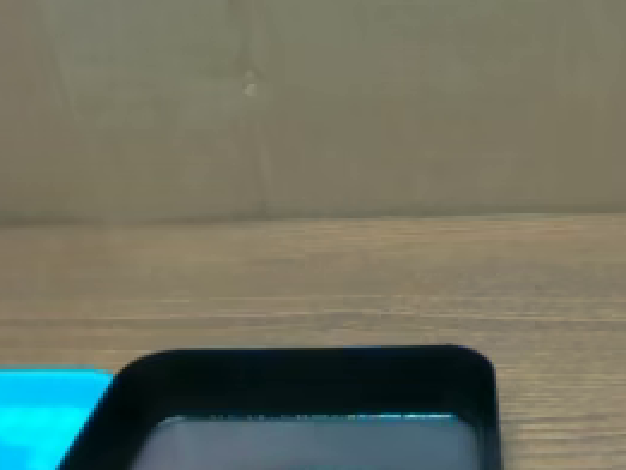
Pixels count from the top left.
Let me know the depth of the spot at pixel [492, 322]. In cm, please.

About 47.2cm.

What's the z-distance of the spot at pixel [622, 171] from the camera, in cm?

Estimated at 58.6cm.

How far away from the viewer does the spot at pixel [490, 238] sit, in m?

The camera is 0.582m from the spot at pixel [490, 238].

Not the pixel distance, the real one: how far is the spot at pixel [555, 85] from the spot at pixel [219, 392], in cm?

roughly 33.7cm

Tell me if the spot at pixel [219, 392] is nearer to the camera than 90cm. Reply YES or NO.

YES

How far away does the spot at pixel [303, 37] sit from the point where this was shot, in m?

Depth: 0.585m.

